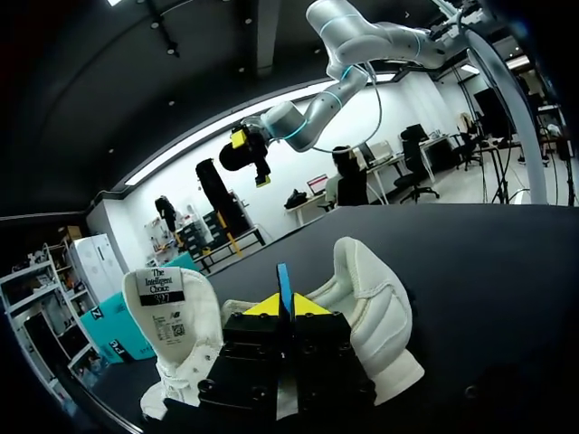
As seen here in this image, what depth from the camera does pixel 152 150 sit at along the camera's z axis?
2531 mm

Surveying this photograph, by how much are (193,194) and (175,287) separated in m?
3.32

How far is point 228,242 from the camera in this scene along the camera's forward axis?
265.3cm

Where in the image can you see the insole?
(282, 285)

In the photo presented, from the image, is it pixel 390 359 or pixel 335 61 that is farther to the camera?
pixel 335 61

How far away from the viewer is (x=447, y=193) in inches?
82.07

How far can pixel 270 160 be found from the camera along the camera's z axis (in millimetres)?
3118

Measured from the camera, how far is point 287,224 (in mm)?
3176

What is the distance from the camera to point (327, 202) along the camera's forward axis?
91.07 inches

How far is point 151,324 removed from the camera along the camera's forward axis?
0.10 meters

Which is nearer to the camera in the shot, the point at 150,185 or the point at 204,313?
the point at 204,313

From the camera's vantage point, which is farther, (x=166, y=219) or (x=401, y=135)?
(x=401, y=135)

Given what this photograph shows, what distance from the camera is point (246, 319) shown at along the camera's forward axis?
8.1 centimetres

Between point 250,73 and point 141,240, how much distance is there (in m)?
3.70

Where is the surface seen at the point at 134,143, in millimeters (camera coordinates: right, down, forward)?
(-2773, -1421, 2401)

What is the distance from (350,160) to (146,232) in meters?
3.63

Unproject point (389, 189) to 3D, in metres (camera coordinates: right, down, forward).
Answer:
(1.993, -0.636, 3.336)

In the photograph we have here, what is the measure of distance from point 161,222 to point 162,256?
61.5 cm
